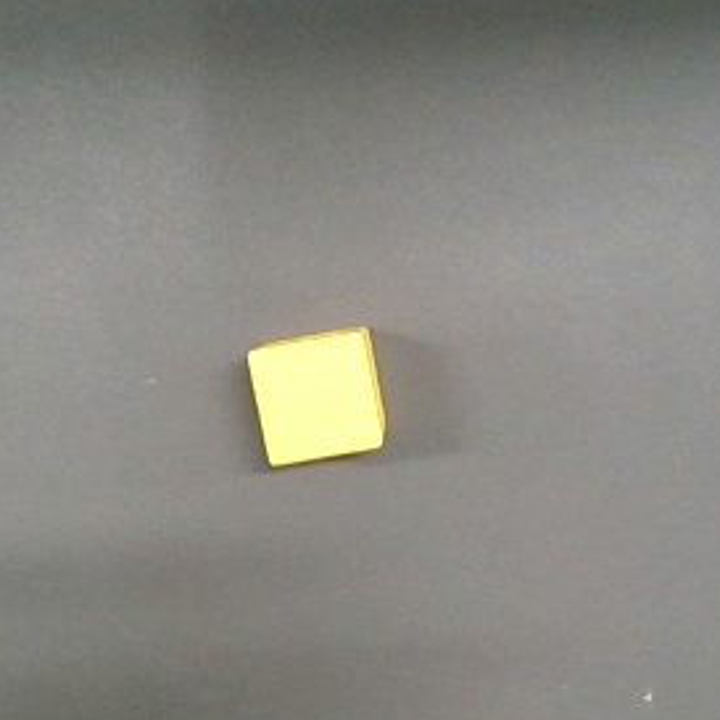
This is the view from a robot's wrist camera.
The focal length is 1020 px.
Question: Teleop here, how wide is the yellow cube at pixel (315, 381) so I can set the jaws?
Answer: 2.0 inches

